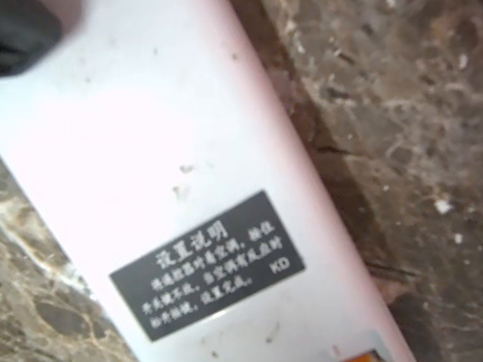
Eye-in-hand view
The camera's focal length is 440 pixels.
What gripper opening do I need for the black label? Answer in m.
0.017 meters.
Along whichever side is longest, how long is the black label?
(A) 0.036 meters
(B) 0.022 meters
A
